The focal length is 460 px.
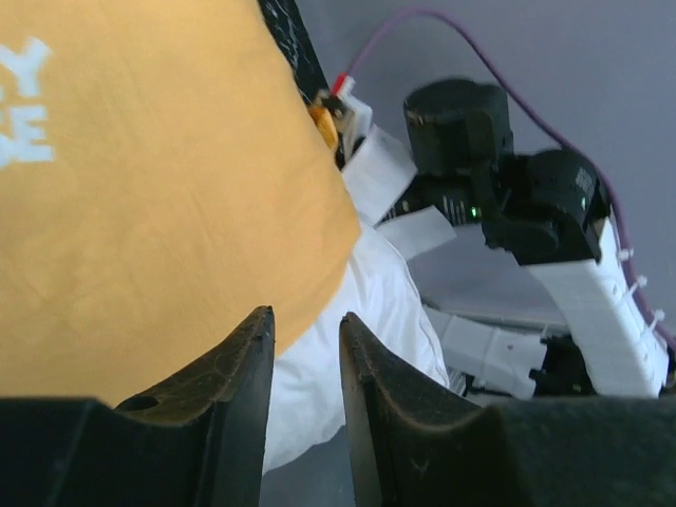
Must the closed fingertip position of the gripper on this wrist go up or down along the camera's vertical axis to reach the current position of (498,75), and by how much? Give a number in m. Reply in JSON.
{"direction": "up", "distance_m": 0.255}

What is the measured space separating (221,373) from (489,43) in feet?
2.116

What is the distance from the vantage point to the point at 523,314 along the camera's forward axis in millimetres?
820

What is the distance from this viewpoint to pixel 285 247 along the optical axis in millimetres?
296

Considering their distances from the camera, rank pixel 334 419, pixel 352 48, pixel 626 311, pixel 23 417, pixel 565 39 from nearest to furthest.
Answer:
pixel 23 417 → pixel 334 419 → pixel 626 311 → pixel 565 39 → pixel 352 48

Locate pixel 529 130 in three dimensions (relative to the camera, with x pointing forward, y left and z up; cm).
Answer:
(65.4, -26.7, 17.2)

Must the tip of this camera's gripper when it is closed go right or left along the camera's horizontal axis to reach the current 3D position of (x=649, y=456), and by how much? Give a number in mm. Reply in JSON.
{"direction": "right", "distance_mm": 32}

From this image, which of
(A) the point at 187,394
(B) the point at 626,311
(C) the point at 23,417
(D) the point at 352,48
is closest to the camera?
(C) the point at 23,417

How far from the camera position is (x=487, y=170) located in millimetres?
338

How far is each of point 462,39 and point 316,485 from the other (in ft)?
2.312

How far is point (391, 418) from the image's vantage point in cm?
6.5

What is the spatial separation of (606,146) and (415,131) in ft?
1.329

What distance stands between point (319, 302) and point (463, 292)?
0.656 metres

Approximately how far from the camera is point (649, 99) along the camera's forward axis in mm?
559

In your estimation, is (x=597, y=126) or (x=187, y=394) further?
(x=597, y=126)

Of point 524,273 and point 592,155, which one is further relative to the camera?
point 524,273

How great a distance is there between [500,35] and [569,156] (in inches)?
12.85

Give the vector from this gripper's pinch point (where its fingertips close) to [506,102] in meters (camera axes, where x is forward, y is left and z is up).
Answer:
(0.183, -0.131, 0.126)

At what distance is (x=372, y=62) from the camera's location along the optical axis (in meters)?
0.716

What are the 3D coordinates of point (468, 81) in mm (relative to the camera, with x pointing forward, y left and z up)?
(342, -96, 126)

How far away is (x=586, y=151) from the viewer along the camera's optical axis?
0.632 metres

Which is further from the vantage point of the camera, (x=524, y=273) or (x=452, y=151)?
(x=524, y=273)

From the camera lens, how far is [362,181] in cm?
39.1

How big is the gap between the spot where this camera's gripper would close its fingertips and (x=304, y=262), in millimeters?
159

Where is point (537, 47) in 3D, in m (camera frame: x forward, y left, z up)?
(0.586, -0.249, 0.259)

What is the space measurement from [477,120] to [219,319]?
21.9 centimetres

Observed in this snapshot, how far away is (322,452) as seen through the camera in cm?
74.6
